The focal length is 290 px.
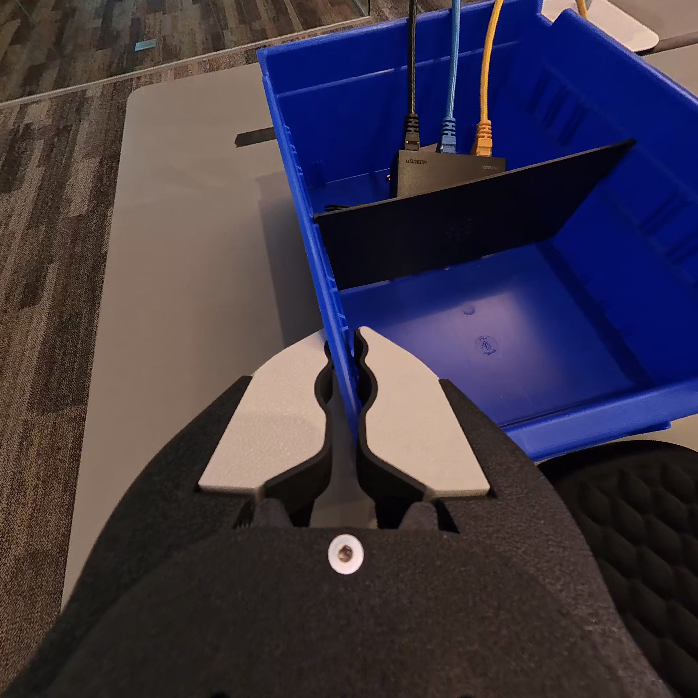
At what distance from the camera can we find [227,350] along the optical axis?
22.5 centimetres

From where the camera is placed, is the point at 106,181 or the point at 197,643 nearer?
the point at 197,643

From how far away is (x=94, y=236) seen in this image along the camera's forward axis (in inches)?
53.39

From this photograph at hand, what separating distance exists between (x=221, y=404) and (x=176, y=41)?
329.9cm

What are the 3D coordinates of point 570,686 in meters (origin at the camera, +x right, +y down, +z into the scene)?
(0.028, 0.043, 0.037)

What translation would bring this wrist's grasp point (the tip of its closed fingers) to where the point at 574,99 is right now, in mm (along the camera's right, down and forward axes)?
(157, -165, 58)

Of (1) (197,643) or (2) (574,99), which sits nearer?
(1) (197,643)

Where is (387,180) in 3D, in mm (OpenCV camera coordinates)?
(37, -161, 279)

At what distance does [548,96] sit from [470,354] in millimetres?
204

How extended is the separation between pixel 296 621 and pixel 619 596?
181 mm

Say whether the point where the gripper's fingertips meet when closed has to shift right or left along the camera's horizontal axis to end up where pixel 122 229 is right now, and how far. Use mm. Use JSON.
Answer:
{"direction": "left", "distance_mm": 221}

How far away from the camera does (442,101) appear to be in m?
0.249

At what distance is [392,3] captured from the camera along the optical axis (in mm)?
2079

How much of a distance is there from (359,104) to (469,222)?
0.140 m

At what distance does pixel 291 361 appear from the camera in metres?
0.102

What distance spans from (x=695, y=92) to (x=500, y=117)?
0.250 m

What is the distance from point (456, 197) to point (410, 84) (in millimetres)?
111

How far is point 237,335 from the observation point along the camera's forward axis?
0.230m

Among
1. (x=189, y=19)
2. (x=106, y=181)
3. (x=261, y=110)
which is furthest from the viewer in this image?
(x=189, y=19)

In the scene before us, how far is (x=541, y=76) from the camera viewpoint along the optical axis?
0.722 ft

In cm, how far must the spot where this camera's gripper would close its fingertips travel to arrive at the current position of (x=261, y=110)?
36.9

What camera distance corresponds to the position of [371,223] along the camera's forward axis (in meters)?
0.174

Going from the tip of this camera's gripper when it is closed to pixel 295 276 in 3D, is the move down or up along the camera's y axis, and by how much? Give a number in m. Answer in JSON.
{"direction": "up", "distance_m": 0.054}

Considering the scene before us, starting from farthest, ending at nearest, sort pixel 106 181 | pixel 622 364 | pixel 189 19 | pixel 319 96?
pixel 189 19 > pixel 106 181 > pixel 319 96 > pixel 622 364

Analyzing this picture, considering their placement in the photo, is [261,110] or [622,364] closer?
[622,364]

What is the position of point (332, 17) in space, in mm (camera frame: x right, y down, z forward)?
(-118, -2370, 2092)

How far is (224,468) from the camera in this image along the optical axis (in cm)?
6.7
